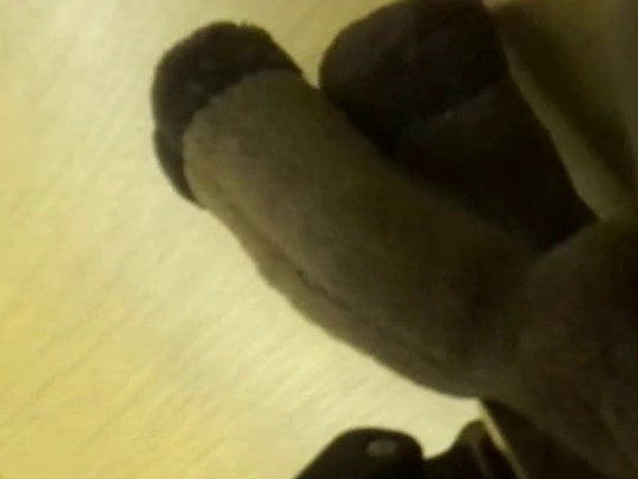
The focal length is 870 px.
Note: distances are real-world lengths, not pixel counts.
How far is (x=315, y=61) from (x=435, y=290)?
3.66 inches

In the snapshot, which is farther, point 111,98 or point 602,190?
point 111,98

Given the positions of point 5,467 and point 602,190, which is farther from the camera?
point 5,467

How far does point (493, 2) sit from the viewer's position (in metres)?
0.17

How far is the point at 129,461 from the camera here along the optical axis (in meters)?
0.29

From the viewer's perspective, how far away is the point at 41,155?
0.779 ft

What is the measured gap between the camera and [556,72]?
17.0cm

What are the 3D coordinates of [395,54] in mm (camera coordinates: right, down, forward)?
(12, -28, 135)

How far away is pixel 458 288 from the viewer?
0.362 feet

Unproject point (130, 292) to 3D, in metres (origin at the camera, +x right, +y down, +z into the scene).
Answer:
(-0.051, 0.015, 0.250)

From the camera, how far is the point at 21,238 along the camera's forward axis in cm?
25.7

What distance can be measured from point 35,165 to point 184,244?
0.142 feet

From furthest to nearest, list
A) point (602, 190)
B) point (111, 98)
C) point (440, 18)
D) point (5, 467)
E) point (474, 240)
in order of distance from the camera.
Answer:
1. point (5, 467)
2. point (111, 98)
3. point (602, 190)
4. point (440, 18)
5. point (474, 240)

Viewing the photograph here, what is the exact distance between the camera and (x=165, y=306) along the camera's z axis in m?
0.25

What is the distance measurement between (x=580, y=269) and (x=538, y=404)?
17mm

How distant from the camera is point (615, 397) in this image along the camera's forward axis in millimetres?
94

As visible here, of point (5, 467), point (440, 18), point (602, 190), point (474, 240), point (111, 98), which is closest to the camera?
point (474, 240)

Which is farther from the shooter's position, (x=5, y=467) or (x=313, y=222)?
(x=5, y=467)

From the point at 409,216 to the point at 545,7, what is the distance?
2.81 inches

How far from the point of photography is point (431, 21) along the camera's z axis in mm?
136

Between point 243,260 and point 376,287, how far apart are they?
0.381 feet

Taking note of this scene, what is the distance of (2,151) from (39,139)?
0.044 ft

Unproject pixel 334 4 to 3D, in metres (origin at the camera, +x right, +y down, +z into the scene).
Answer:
(0.004, -0.048, 0.183)
